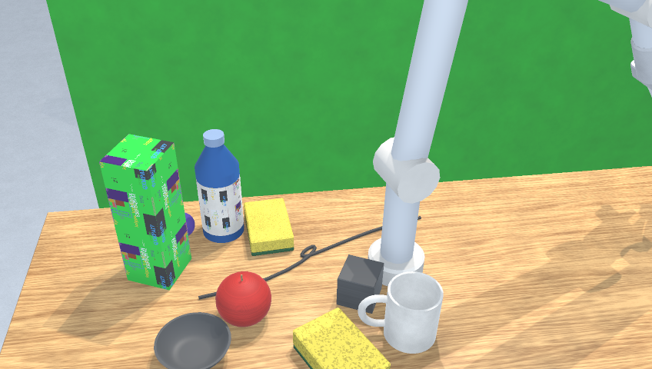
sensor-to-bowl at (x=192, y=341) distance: 81.8 centimetres
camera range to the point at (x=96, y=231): 100.1 centimetres
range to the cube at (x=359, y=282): 84.3 centimetres
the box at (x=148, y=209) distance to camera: 81.2 centimetres
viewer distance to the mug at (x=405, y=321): 78.1 centimetres
